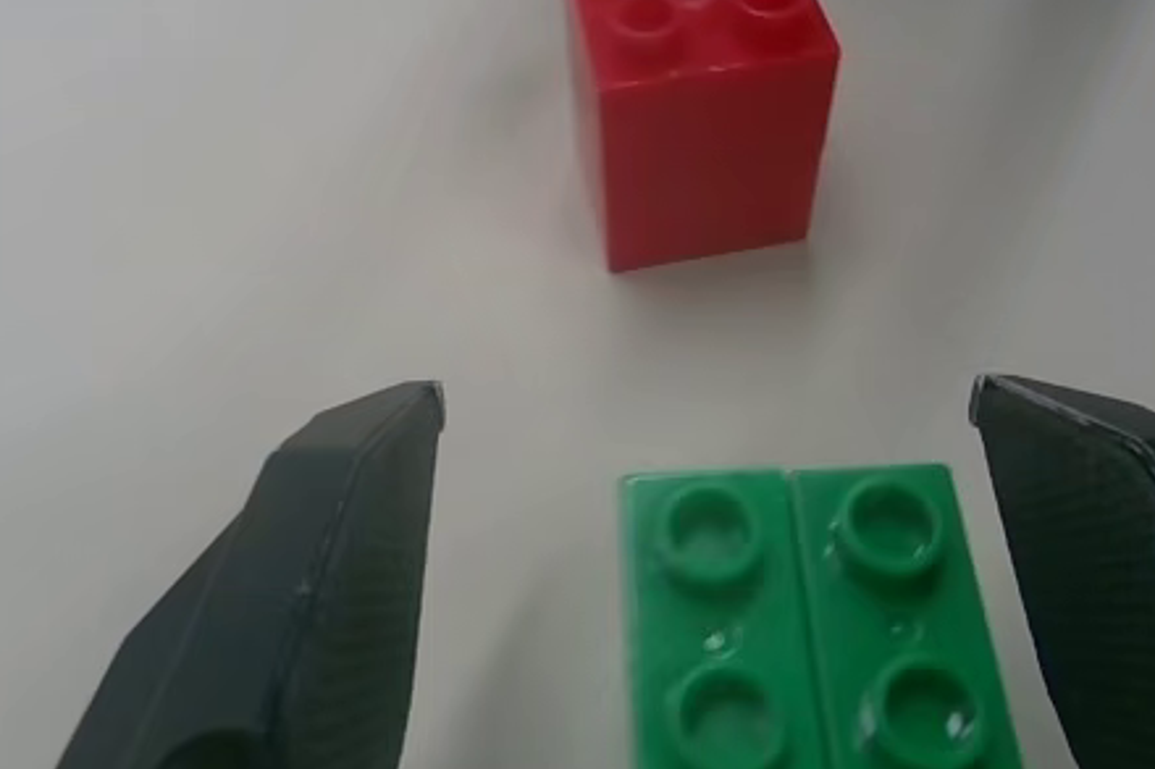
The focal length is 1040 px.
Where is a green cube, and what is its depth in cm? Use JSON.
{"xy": [830, 662], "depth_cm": 9.0}
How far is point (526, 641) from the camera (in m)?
0.113
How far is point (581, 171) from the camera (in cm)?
16.3
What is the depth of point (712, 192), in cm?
14.3
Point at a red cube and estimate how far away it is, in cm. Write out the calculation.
Pixel: (699, 108)
Opposite edges: (586, 99), (838, 62)
Size in the image = sqrt((838 - 586)^2 + (99 - 62)^2) = 255 px
Actual size: about 3.2 cm
Distance from the camera = focal length * actual size / size in the image = 1040 * 3.2 / 255 = 13.1 cm
